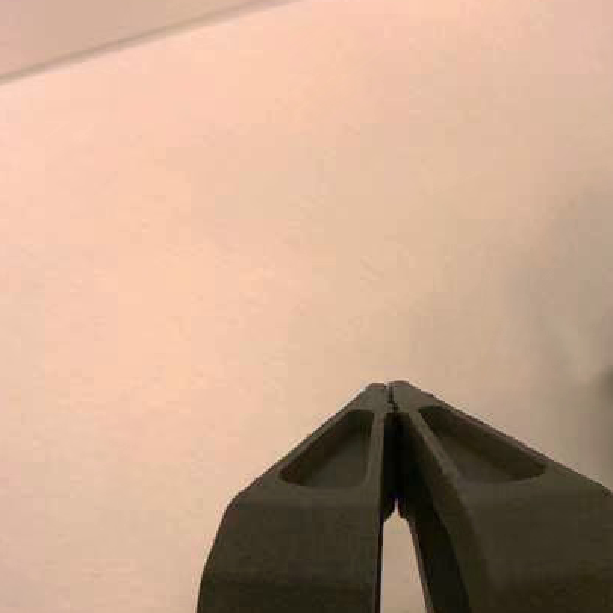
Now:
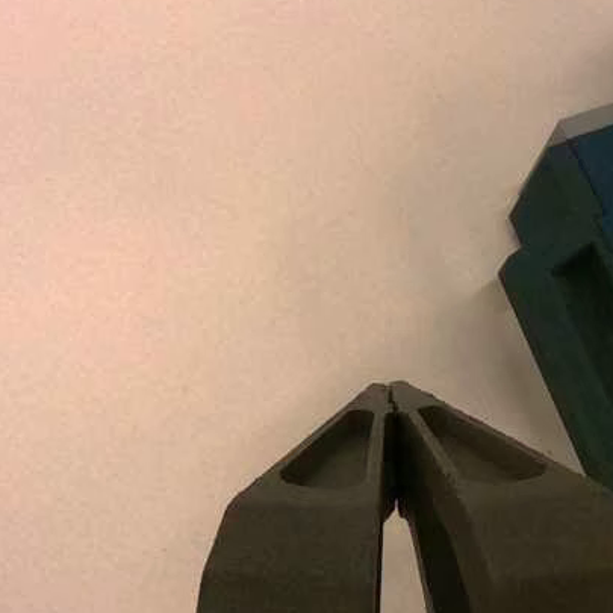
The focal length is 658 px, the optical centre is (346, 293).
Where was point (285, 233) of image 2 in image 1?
[427, 302]
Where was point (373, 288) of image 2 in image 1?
[500, 362]
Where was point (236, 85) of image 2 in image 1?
[398, 170]
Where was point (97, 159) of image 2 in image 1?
[272, 215]
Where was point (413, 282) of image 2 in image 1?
[537, 362]
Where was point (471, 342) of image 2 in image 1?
[584, 424]
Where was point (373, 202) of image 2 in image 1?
[507, 286]
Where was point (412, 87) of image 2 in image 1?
[551, 193]
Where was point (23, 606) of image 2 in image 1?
[160, 592]
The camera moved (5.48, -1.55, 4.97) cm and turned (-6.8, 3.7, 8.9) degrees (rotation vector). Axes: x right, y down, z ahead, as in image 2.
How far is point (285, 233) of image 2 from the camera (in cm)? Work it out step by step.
In image 1: (427, 302)
Lens distortion: small
Without the rotation = (427, 302) rotated by (6.8, -3.7, -8.9) degrees = (379, 215)
Parallax in x = 379 − 285 = 94 px
Pixels from centre = 379 − 346 = 33 px
Depth = (focal length × move right − pixels from centre × move ahead) / parallax = (658 × 5.48 − 33 × 4.97) / 94 = (3605.84 − 164.01) / 94 = 3441.83 / 94 = 36.6 cm
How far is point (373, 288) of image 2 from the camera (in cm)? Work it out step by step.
In image 1: (500, 362)
Lens distortion: small
Without the rotation = (500, 362) rotated by (6.8, -3.7, -8.9) degrees = (458, 263)
Parallax in x = 458 − 373 = 85 px
Pixels from centre = 458 − 346 = 112 px
Depth = (focal length × move right − pixels from centre × move ahead) / parallax = (658 × 5.48 − 112 × 4.97) / 85 = (3605.84 − 556.64) / 85 = 3049.2 / 85 = 35.9 cm
